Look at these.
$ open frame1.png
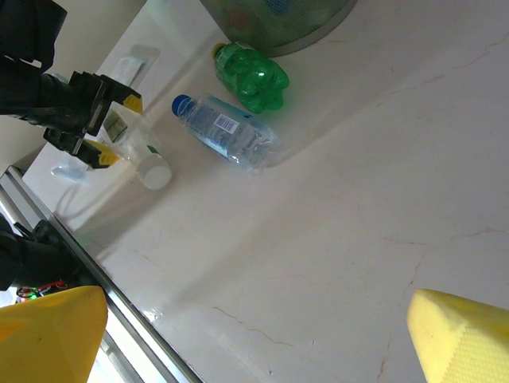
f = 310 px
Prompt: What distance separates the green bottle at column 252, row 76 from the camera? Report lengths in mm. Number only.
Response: 348

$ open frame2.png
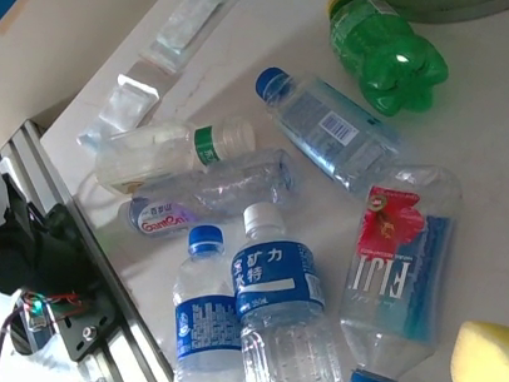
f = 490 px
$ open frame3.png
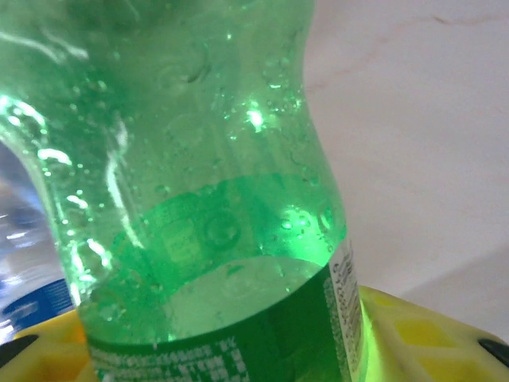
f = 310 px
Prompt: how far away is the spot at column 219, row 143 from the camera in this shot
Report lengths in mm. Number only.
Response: 261

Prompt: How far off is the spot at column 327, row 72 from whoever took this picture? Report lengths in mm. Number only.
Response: 251

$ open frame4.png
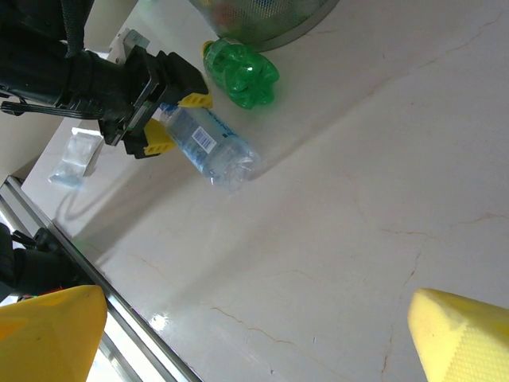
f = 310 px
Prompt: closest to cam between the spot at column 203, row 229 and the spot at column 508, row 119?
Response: spot at column 508, row 119

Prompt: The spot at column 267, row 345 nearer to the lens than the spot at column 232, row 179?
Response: yep

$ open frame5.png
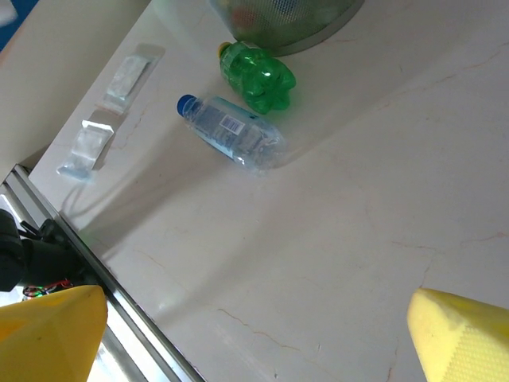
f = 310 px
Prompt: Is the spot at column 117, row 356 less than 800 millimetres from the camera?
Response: yep

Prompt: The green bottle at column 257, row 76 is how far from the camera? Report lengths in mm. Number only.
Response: 344

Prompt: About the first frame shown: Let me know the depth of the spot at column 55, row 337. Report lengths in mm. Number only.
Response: 73

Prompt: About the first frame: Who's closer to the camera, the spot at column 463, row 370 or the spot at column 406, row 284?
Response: spot at column 463, row 370

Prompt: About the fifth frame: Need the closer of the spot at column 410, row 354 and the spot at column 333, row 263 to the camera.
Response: spot at column 410, row 354

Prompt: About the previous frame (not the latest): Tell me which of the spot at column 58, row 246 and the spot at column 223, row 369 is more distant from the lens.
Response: spot at column 58, row 246

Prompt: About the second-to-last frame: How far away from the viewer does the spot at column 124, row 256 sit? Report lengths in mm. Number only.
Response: 417

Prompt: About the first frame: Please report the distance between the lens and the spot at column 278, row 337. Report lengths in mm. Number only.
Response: 300

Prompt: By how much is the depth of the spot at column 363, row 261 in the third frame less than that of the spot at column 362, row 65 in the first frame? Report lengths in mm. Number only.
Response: 129

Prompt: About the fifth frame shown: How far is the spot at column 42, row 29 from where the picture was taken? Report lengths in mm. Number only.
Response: 576

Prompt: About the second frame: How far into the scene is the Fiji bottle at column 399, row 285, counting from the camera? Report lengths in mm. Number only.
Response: 311

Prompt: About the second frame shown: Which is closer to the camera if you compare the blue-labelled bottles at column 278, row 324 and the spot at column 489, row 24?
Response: blue-labelled bottles at column 278, row 324

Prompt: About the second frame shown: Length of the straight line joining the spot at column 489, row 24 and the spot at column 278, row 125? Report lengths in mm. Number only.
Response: 191

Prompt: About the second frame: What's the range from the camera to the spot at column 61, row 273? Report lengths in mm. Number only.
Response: 493

